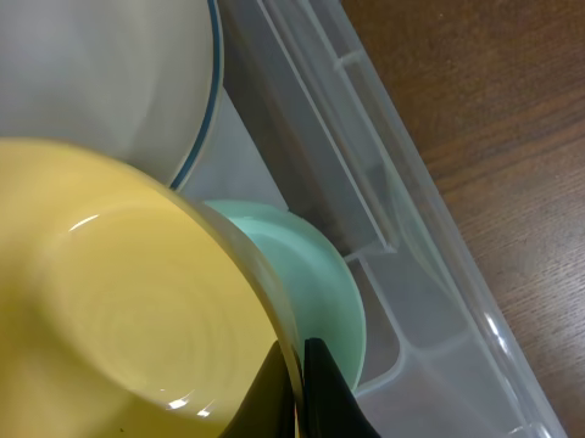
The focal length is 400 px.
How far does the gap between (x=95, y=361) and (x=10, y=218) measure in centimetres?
5.4

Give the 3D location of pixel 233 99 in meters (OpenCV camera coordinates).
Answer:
(-0.036, -0.072, 0.240)

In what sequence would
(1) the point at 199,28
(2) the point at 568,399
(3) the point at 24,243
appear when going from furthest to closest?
(2) the point at 568,399 → (1) the point at 199,28 → (3) the point at 24,243

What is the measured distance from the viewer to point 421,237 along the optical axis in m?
0.23

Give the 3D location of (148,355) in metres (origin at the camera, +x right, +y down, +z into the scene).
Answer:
(-0.047, 0.045, 0.131)

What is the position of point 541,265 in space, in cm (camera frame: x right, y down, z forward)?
(14.7, 2.8, 22.8)

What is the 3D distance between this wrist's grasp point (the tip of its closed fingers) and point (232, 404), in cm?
4.6

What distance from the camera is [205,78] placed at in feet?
0.59

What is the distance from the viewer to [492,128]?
0.754 feet

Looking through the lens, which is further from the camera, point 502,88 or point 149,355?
point 502,88

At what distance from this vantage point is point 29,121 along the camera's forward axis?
222 mm

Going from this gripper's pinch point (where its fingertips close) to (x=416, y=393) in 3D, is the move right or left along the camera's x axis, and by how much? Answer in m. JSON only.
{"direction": "right", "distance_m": 0.072}

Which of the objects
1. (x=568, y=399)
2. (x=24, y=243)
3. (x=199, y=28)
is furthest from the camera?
(x=568, y=399)

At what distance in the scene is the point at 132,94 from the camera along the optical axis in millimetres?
220

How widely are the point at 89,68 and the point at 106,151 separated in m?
0.05

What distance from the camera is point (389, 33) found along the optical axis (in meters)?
0.23

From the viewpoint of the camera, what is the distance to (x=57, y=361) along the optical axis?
0.437 ft

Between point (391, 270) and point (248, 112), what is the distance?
12.8cm

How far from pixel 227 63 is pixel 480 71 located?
0.497 feet

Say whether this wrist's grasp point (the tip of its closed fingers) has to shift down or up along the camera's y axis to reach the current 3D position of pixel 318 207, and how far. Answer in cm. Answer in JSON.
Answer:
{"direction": "up", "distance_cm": 4.1}

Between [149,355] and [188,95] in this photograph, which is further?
[188,95]

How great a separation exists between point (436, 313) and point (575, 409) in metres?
0.10

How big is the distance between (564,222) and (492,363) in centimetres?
9.4

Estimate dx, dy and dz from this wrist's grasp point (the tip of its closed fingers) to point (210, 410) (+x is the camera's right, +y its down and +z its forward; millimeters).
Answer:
(-29, 29, 34)

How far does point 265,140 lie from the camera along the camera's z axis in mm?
239

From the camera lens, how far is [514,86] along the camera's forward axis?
0.751ft

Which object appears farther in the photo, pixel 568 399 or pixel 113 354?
pixel 568 399
